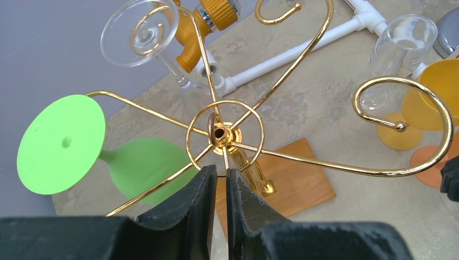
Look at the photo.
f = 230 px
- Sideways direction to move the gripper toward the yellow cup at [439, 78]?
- right
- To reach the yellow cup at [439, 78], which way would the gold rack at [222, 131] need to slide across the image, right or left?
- right
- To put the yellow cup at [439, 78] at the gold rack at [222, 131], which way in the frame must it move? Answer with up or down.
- down
